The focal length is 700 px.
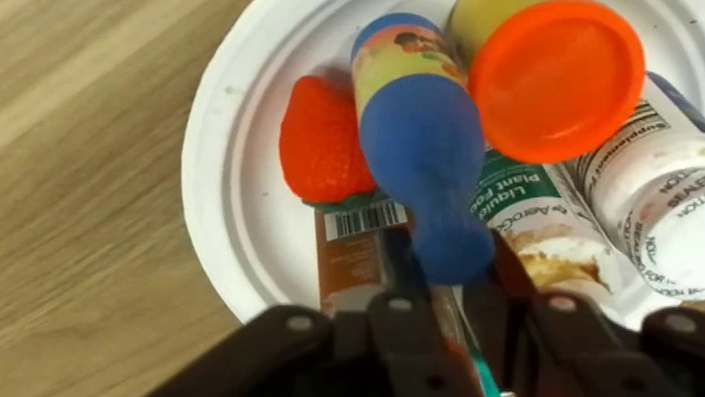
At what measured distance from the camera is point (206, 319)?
1.047ft

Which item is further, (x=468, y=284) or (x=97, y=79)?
(x=97, y=79)

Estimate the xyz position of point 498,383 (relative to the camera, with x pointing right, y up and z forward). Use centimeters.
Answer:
(2.9, -3.8, 14.6)

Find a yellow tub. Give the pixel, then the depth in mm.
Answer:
[552, 79], 209 mm

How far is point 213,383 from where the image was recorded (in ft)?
0.340

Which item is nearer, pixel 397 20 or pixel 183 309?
pixel 397 20

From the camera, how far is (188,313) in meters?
0.316

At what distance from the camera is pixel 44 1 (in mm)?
237

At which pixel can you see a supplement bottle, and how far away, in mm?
(684,214), 202 mm

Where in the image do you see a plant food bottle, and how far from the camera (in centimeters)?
(528, 198), 23.2 centimeters

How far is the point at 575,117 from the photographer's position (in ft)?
0.705

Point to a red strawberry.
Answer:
[321,142]

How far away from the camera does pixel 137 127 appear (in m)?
0.265

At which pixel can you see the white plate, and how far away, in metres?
[210, 147], 0.250 metres

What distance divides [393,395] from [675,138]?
15.8 centimetres

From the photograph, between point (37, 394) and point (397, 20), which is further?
point (37, 394)

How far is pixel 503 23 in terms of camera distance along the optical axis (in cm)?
20.4

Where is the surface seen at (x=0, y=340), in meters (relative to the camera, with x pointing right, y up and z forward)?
(-0.162, -0.065, 0.317)

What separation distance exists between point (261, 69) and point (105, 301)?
0.140 meters

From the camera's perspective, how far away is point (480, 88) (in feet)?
0.685

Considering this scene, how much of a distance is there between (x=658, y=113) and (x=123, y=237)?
20.8 cm

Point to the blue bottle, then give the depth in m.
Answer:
(421, 128), 0.176 m
